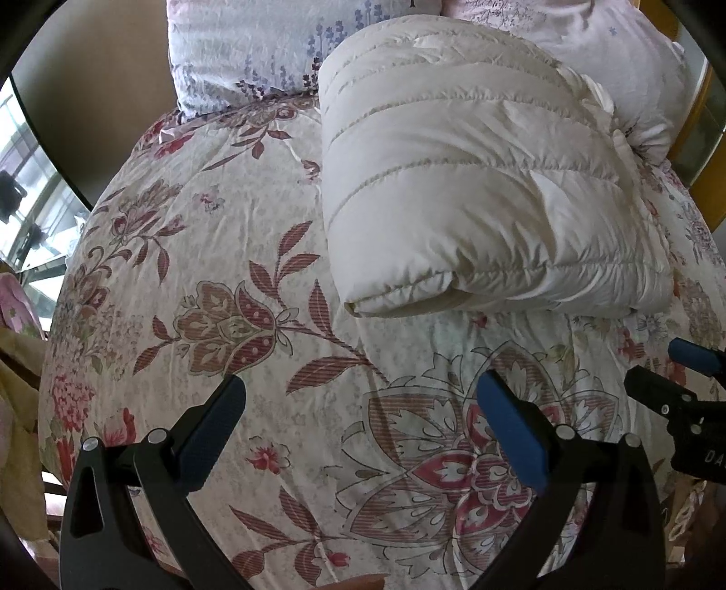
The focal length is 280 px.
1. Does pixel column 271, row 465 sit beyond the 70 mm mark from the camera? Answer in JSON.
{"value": true}
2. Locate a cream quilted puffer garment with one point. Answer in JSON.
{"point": [477, 191]}
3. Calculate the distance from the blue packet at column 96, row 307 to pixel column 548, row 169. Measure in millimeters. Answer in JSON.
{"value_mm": null}
